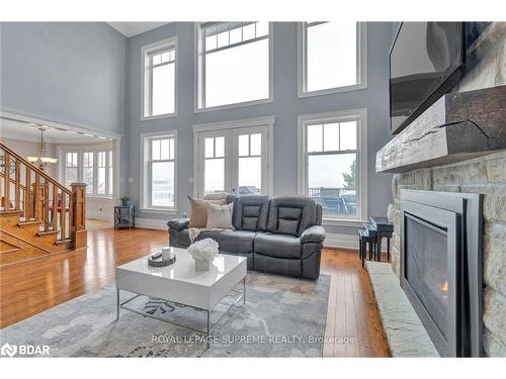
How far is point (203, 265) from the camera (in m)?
1.70
